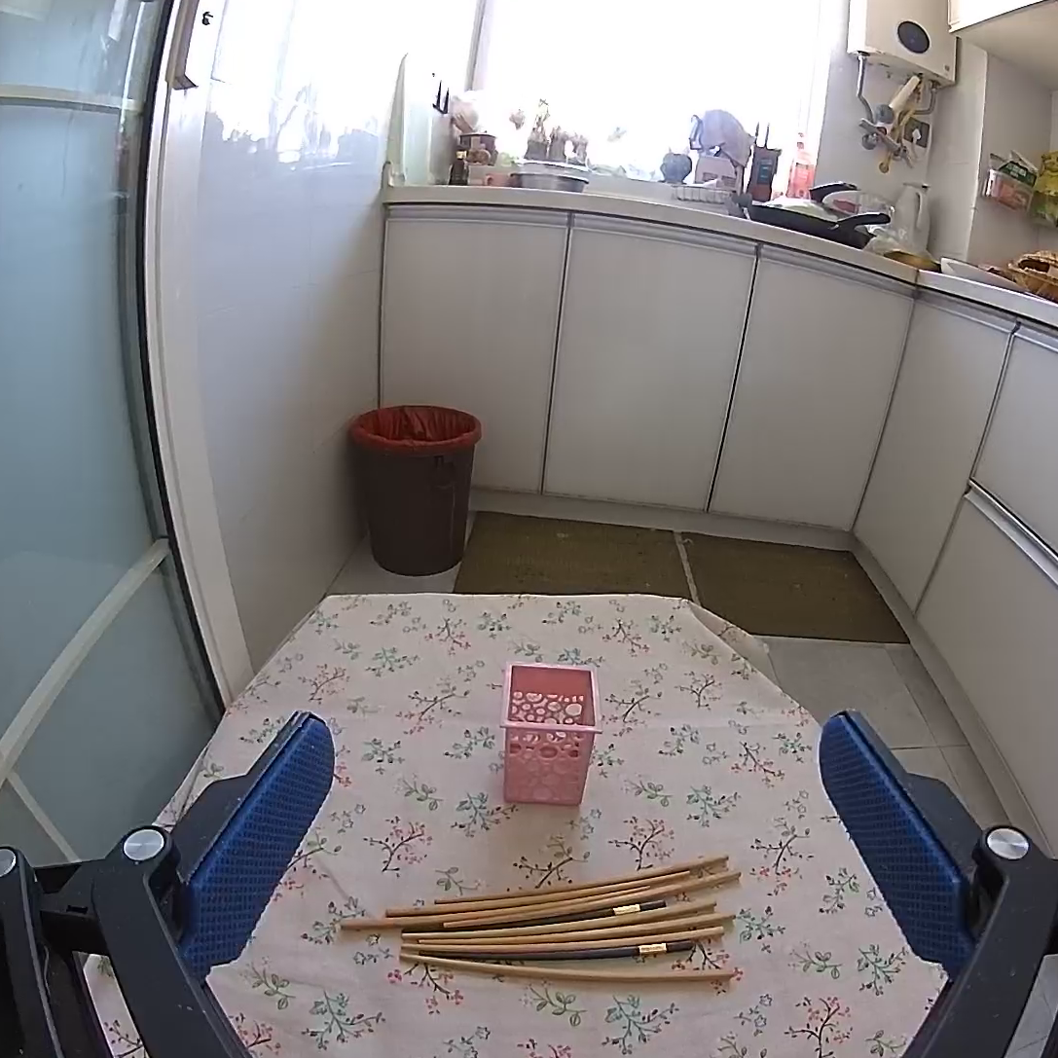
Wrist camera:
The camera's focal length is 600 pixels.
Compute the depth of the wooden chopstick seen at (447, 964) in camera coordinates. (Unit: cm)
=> Roughly 34.6cm.
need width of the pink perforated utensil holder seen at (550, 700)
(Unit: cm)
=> 6.9cm
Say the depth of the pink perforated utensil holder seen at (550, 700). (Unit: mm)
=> Around 514mm.
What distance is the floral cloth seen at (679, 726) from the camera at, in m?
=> Maybe 0.590m.
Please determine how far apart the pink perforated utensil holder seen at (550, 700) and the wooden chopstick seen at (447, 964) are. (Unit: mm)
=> It's about 244mm.
